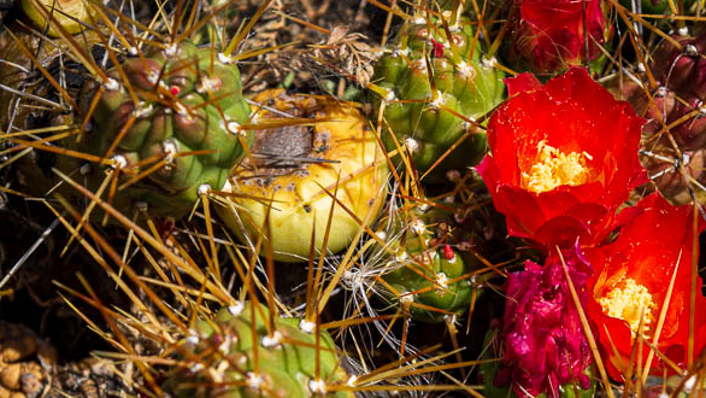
What depth does the camera see the open red flower at (656,292) at?
Options: 21.8 cm | 10.4 cm | 15.1 cm
-> 21.8 cm
